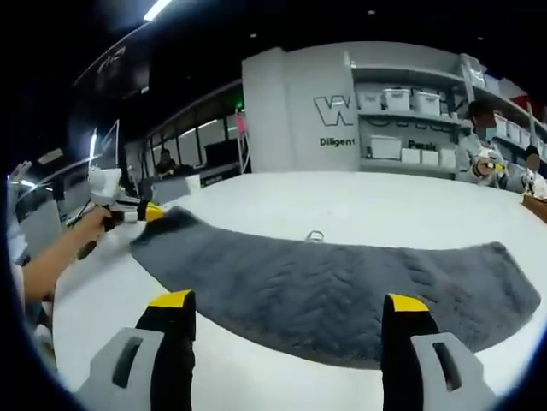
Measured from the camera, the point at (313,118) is 91.1 inches away.
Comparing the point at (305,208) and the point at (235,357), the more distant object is the point at (305,208).
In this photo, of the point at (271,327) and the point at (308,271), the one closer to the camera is the point at (271,327).
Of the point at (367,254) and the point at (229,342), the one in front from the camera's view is the point at (229,342).
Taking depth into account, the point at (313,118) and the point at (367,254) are 99.7 inches apart.
